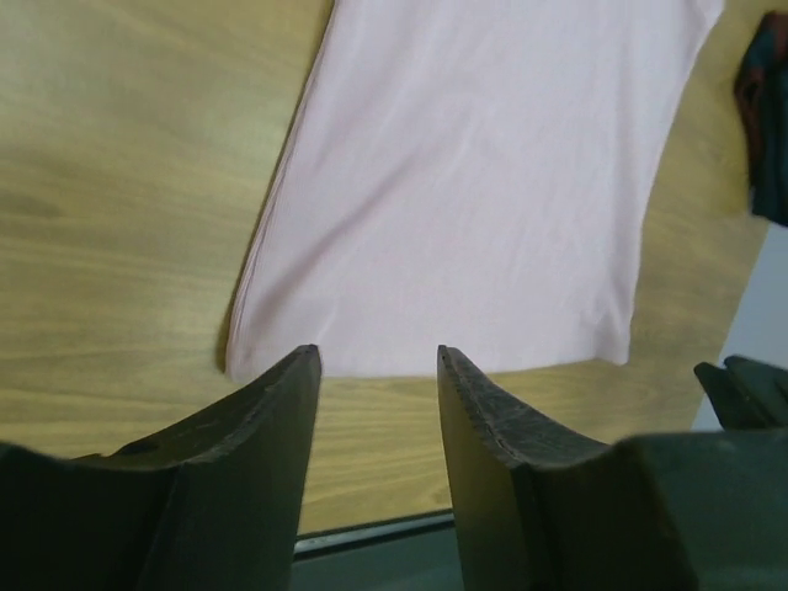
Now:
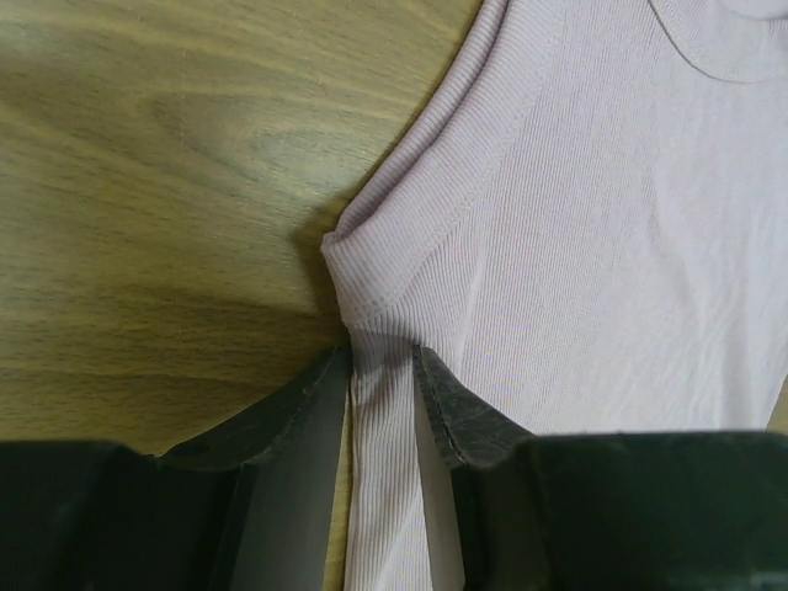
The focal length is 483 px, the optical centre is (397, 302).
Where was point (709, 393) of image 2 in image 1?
[606, 145]
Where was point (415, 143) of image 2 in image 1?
out of view
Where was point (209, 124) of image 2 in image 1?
out of view
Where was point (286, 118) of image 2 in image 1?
out of view
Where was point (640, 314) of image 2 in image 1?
[543, 29]
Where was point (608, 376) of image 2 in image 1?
[523, 75]
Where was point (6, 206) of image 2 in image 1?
out of view
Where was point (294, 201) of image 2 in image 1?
out of view
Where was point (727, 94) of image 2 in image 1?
out of view
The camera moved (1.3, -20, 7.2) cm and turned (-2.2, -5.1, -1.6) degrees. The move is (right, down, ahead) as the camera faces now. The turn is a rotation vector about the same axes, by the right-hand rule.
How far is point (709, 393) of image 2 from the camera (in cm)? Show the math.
Match in image 1: (606, 145)
Lens distortion: small
With the camera's turn undone = (606, 145) rotated by (2.2, 5.1, 1.6) degrees = (667, 123)
Parallax in y = 123 - 393 = -270 px
Pixels from centre = 123 - 302 = -179 px
Depth = (focal length * move down - pixels from centre * move ahead) / parallax = (483 * (-20) - (-179) * 7.2) / (-270) = (-9660 - (-1288.8)) / (-270) = -8371.2 / (-270) = 31.0 cm
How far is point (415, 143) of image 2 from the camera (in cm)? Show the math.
Match in image 1: out of view, so can't triangulate
Depth ≈ 14.2 cm
